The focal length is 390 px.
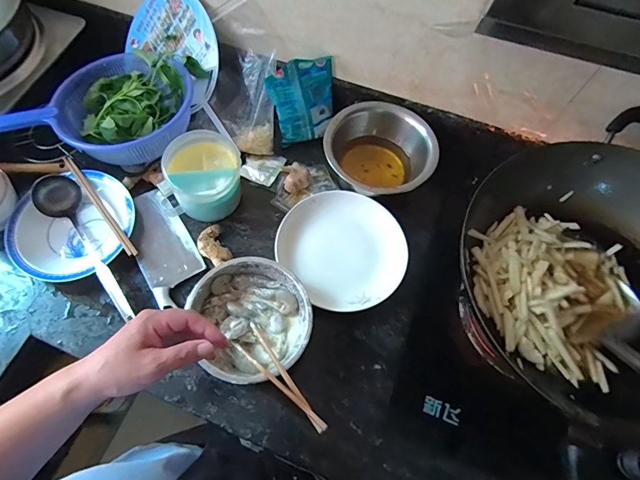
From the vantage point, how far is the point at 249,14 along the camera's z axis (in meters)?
0.636

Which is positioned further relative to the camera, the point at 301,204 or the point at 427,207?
the point at 427,207

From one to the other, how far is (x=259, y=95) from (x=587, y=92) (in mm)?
503

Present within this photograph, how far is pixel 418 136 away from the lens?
2.129 feet

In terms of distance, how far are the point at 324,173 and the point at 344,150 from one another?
0.054 m

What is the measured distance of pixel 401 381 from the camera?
57.4cm

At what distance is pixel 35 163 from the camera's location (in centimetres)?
66.9

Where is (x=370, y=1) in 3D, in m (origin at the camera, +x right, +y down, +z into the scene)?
(0.072, -0.346, 0.571)

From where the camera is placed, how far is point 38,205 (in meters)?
0.606

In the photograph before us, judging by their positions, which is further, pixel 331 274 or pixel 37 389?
pixel 331 274

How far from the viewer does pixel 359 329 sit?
0.601 metres

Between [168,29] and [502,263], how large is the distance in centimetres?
68.3

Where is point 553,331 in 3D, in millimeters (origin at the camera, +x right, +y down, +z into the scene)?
(289, 115, 512)

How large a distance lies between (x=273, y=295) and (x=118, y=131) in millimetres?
386

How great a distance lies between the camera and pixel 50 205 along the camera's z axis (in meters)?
0.615

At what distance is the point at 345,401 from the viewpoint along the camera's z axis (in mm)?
565

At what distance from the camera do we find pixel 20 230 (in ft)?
2.004

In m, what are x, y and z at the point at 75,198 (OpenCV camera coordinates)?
(-0.421, -0.071, 0.630)

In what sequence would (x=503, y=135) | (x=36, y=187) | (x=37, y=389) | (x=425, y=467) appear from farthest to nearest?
(x=503, y=135) → (x=36, y=187) → (x=425, y=467) → (x=37, y=389)

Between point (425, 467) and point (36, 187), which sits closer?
point (425, 467)

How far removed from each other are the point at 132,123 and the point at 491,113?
599 mm

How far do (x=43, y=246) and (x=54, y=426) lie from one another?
1.320 ft

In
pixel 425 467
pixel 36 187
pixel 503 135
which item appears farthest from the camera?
pixel 503 135
